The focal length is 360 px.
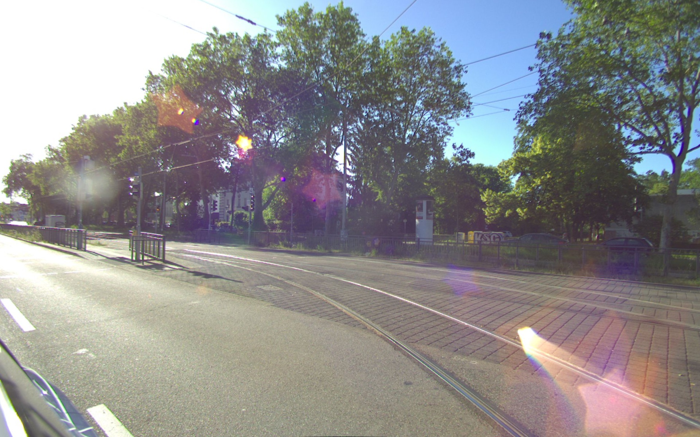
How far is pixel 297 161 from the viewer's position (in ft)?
102

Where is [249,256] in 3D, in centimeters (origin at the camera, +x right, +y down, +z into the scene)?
(-432, 174, 1660)

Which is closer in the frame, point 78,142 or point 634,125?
point 634,125

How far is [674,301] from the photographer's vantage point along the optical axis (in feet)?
23.7

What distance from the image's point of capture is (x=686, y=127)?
19.4 metres

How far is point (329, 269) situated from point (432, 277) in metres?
3.36

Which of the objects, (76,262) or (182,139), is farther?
(182,139)

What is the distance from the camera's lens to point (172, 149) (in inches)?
1669

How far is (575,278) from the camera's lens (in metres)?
10.5

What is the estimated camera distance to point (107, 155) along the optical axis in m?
51.9

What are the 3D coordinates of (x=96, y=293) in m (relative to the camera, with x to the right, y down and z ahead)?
(-5.13, 1.53, 7.53)

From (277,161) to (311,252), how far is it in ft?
52.0

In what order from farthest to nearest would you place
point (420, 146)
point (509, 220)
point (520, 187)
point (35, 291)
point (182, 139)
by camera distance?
point (182, 139) → point (509, 220) → point (520, 187) → point (420, 146) → point (35, 291)

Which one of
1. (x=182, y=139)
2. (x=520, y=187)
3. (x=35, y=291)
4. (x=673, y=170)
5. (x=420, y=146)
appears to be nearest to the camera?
(x=35, y=291)

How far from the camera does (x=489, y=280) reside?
967 centimetres

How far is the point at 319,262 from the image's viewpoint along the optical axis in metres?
14.2

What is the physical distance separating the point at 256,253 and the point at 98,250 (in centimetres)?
773

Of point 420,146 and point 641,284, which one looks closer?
point 641,284

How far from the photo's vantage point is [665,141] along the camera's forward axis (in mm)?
23211

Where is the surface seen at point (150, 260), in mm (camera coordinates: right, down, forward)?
(-6733, 1467, 12625)

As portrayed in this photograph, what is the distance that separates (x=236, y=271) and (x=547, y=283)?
342 inches

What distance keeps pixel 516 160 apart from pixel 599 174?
1469cm

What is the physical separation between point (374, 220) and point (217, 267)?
17348 millimetres
